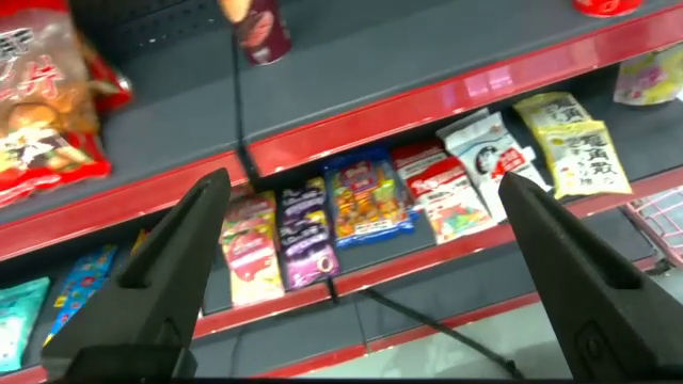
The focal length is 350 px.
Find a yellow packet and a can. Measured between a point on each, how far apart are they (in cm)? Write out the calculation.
Yellow packet: at (577, 145), depth ≈ 75.4 cm
Can: at (254, 28), depth ≈ 43.8 cm
Offset across the image ≈ 62.4 cm
Depth offset = 75.4 - 43.8 = 31.6 cm
Straight-line distance = √(offset across the image² + depth offset²) = √(62.4² + 31.6²) = 69.9 cm
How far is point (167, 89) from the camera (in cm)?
50.3
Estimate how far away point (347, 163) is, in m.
0.83
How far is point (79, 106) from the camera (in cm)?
43.5
